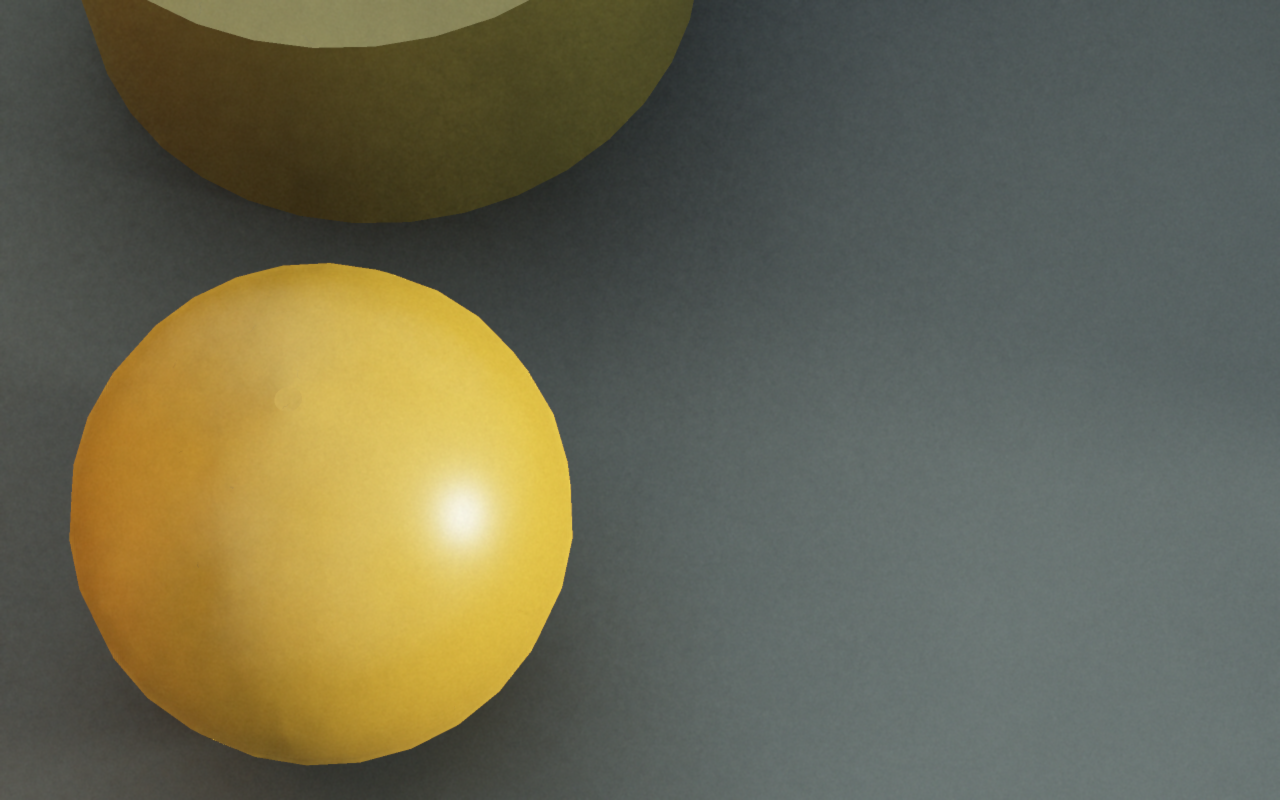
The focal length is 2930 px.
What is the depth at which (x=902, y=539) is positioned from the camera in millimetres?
424

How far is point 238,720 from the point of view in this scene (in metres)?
0.373

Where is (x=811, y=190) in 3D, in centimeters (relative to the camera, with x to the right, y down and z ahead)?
(2.6, -3.2, 45.2)

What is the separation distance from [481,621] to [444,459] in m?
0.022

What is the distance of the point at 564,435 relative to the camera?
43.4 cm

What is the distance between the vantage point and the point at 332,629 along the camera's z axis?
362mm

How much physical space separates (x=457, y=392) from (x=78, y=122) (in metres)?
0.120

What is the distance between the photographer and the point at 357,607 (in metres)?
0.362

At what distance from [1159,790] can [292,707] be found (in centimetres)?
12.2

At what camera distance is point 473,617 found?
0.370m

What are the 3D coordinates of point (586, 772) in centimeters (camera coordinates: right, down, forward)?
(-0.7, 5.2, 41.0)

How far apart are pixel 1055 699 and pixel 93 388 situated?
150 mm

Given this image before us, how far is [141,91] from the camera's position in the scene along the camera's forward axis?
1.463ft

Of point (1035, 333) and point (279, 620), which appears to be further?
point (1035, 333)

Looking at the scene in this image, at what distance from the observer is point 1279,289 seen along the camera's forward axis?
441mm
